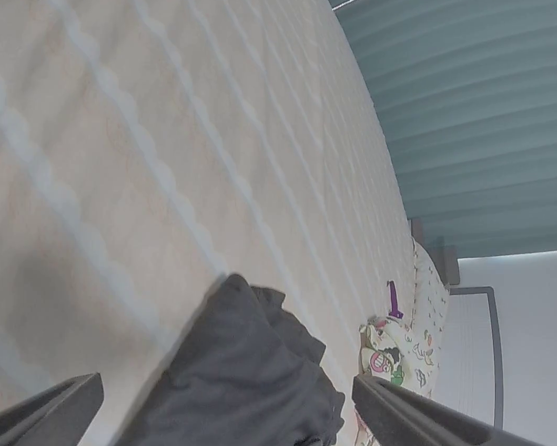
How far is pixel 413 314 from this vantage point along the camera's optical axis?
3.672ft

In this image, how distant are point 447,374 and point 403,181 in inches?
43.68

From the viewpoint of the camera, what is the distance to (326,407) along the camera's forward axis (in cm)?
32.1

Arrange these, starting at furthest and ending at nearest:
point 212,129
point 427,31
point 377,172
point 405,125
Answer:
1. point 405,125
2. point 427,31
3. point 377,172
4. point 212,129

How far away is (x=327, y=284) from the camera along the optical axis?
1.342 ft

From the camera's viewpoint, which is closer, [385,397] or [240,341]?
[385,397]

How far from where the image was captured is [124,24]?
17.3cm

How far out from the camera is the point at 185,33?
231 millimetres

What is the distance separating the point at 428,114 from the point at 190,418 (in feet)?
5.466

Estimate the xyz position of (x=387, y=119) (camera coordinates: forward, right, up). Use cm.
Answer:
(147.5, 62.0, 57.5)

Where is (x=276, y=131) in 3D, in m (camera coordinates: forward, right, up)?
(0.344, -0.001, 0.117)

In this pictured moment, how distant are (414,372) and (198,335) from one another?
0.515 meters

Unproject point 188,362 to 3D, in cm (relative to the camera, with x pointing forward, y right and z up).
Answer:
(16.0, -5.7, -9.3)

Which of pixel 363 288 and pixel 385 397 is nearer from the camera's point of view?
pixel 385 397

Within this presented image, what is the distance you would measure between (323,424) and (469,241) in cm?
188.2

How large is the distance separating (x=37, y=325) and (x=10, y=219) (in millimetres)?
57

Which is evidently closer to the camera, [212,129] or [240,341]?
[240,341]

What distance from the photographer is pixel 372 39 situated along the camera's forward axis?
1.246m

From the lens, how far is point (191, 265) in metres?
0.198

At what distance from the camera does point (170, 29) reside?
0.214 m

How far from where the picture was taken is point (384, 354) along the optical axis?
1.620ft

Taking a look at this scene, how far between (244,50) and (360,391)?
365 mm

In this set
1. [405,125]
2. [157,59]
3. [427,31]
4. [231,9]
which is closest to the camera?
[157,59]
